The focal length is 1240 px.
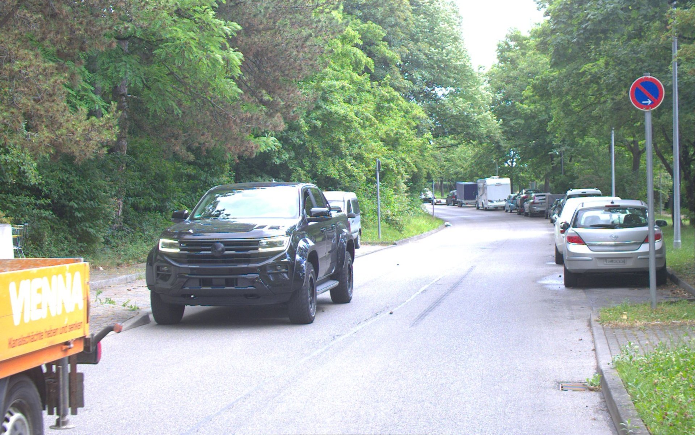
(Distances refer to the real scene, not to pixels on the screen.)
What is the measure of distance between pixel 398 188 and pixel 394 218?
4.23 m

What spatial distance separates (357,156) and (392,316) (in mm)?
27964

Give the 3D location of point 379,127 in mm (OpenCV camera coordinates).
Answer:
(1307, -3279, 47729)

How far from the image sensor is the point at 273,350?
13.0 m

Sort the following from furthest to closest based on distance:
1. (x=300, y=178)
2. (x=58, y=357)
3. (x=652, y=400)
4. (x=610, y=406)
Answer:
1. (x=300, y=178)
2. (x=610, y=406)
3. (x=652, y=400)
4. (x=58, y=357)

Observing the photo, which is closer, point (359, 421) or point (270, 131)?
point (359, 421)

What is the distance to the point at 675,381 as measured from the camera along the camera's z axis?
9.39 m

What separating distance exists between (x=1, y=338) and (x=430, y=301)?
1367 cm

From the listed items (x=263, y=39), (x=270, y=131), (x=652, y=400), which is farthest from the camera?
(x=270, y=131)

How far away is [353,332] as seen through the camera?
14537 millimetres

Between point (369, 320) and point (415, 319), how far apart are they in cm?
59

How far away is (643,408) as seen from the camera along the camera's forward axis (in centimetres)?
838

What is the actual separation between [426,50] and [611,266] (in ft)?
184

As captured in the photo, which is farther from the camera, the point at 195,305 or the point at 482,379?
the point at 195,305

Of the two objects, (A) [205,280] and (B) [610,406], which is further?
(A) [205,280]

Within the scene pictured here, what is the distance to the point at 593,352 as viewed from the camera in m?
12.3

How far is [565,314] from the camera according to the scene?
53.9ft

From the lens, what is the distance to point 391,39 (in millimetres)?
70922

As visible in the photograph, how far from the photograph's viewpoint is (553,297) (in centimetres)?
1902

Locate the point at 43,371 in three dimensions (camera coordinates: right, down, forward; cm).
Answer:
(-150, 78, 618)

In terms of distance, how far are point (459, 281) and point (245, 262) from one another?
862cm

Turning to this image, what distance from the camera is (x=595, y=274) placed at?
2069 centimetres

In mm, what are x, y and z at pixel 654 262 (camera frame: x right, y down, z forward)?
(5033, 809, 20205)
